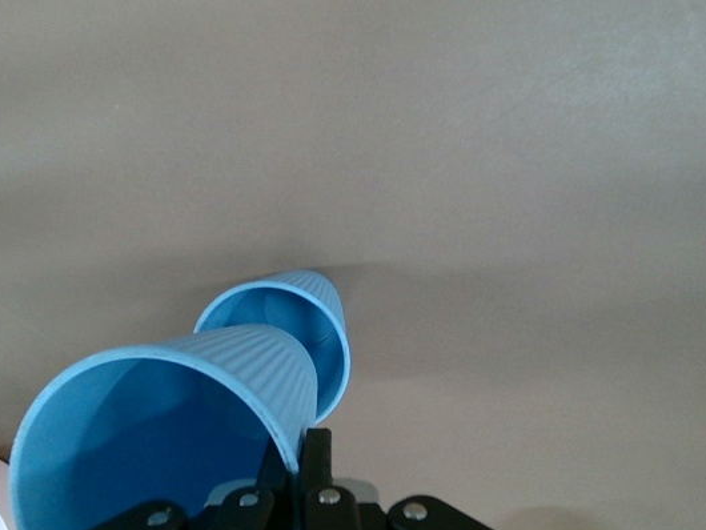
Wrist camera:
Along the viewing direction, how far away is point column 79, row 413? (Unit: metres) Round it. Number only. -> 0.16
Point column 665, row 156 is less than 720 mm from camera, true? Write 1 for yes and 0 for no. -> 1
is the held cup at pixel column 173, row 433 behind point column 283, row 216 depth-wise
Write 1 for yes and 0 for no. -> 0
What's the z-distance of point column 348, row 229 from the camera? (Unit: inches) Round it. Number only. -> 14
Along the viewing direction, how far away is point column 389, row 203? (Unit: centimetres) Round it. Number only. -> 35
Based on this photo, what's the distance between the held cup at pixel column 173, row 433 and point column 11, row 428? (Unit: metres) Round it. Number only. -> 0.29
